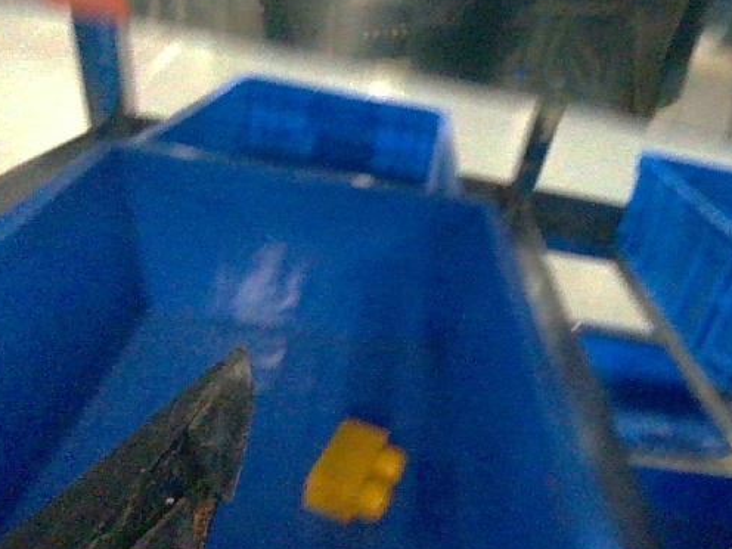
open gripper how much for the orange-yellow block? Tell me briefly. Close to 60 mm.
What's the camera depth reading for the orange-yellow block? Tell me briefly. Roughly 433 mm from the viewpoint.
